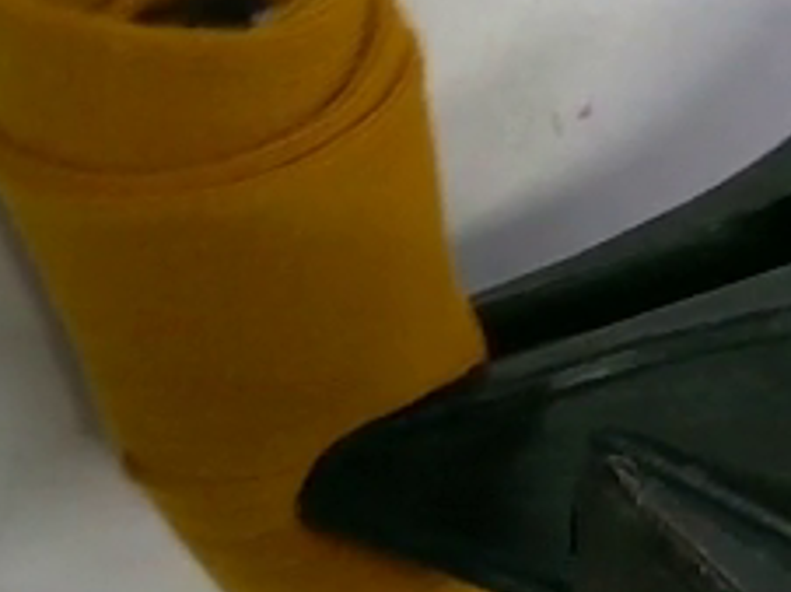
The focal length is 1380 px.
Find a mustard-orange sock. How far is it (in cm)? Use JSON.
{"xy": [197, 222], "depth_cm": 14.1}
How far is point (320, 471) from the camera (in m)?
0.165
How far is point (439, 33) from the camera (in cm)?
20.3
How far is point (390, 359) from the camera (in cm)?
15.9
